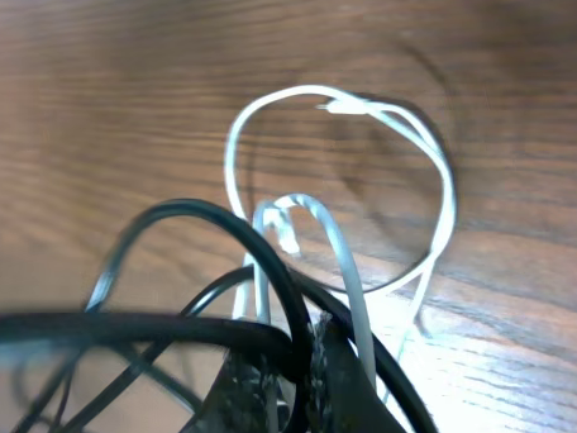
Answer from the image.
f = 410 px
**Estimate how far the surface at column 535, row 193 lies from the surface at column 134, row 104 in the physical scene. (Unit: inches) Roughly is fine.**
9

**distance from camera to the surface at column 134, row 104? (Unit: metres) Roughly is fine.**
0.27

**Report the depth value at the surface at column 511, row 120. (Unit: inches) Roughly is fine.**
7

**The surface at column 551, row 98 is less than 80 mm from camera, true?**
no

